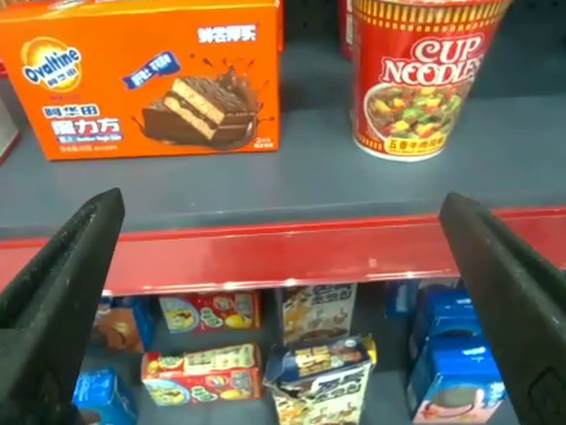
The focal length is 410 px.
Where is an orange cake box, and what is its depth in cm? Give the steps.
Location: (141, 78)
Edge pixels: (12, 80), (278, 71)
Apparent size = √((278 - 12)² + (80 - 71)²) = 266 px
True size ≈ 16.2 cm
Distance from the camera = focal length · true size / apparent size = 410 · 16.2 / 266 = 25.0 cm
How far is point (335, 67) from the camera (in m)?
0.380
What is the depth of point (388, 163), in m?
0.270
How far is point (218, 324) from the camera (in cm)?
61.4
